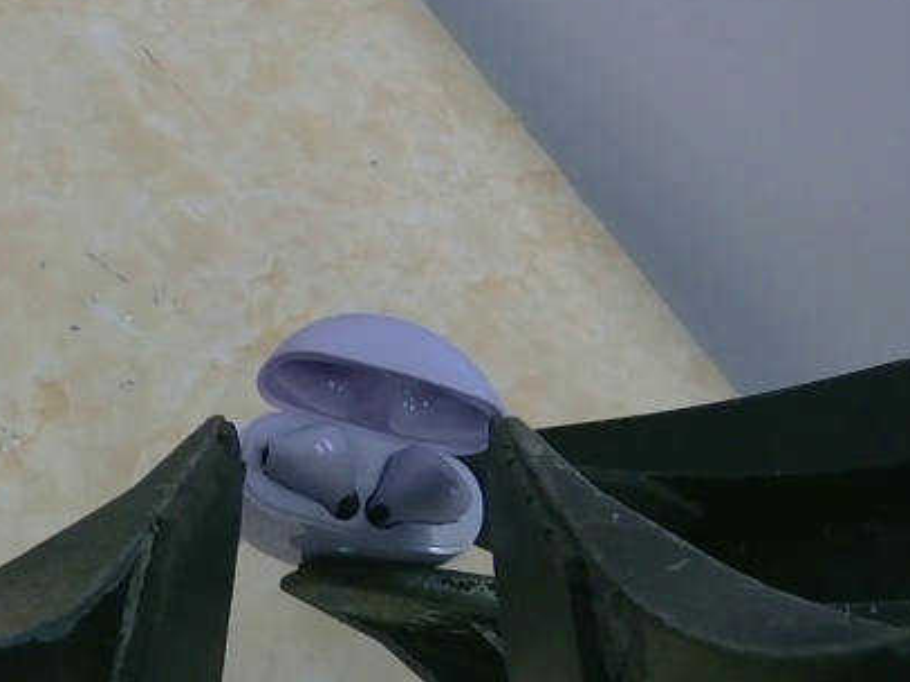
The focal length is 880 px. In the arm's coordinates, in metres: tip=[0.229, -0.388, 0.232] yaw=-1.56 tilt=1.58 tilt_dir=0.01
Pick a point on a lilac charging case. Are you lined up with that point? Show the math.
Lilac charging case: pixel (377, 375)
Spot straight below the gripper: (343, 464)
Offset right in the picture ≈ 0.001 m
Offset up in the picture ≈ 0.013 m
Picture right, in the arm's axes = (cos(yaw), sin(yaw)) = (cos(-1.56), sin(-1.56)) = (0.011, -1.000)
Picture up, in the arm's axes = (-sin(yaw), cos(yaw)) = (1.000, 0.011)
Move = offset right × picture right + offset up × picture up = 0.001 × (0.011, -1.000) + 0.013 × (1.000, 0.011) = (0.013, -0.001) m
Goal = tip + move = (0.229, -0.388) + (0.013, -0.001) = (0.242, -0.389) m
Distance to move = √(0.013² + (-0.001)²) = 0.013 m
Lined up (within 0.02 m)? 0.013 < 0.02, so yes
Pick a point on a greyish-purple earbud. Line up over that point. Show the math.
Greyish-purple earbud: pixel (422, 492)
Spot straight below the gripper: (343, 464)
Offset right in the picture ≈ 0.015 m
Offset up in the picture ≈ -0.002 m
Picture right, in the arm's axes = (cos(yaw), sin(yaw)) = (cos(-1.56), sin(-1.56)) = (0.011, -1.000)
Picture up, in the arm's axes = (-sin(yaw), cos(yaw)) = (1.000, 0.011)
Move = offset right × picture right + offset up × picture up = 0.015 × (0.011, -1.000) + (-0.002) × (1.000, 0.011) = (-0.002, -0.015) m
Goal = tip + move = (0.229, -0.388) + (-0.002, -0.015) = (0.227, -0.403) m
Distance to move = √((-0.002)² + (-0.015)²) = 0.015 m
Lined up before moving (within 0.02 m)? 0.015 < 0.02, so yes
